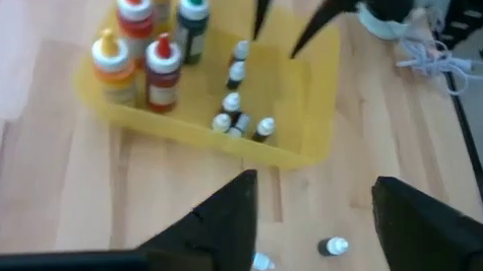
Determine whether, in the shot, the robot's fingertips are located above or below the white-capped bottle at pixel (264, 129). The robot's fingertips appear below the white-capped bottle at pixel (264, 129) in the shot.
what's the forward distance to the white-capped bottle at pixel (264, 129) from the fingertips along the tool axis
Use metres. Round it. Around 0.25 metres to go.
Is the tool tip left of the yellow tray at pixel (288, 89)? no
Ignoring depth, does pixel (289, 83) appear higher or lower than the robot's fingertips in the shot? In the shot, pixel (289, 83) appears higher than the robot's fingertips.
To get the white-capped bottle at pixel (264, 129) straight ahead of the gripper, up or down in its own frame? For pointing at the white-capped bottle at pixel (264, 129), the required vertical shift in the gripper frame is down.
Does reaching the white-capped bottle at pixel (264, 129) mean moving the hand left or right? The answer is left.
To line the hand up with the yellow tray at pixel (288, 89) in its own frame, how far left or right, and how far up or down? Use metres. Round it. To line the gripper up with the yellow tray at pixel (288, 89) in its own frame, it should move 0.01 metres left and 0.05 metres down.
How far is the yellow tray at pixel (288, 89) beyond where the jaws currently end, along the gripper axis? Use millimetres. The yellow tray at pixel (288, 89) is 340 millimetres ahead.
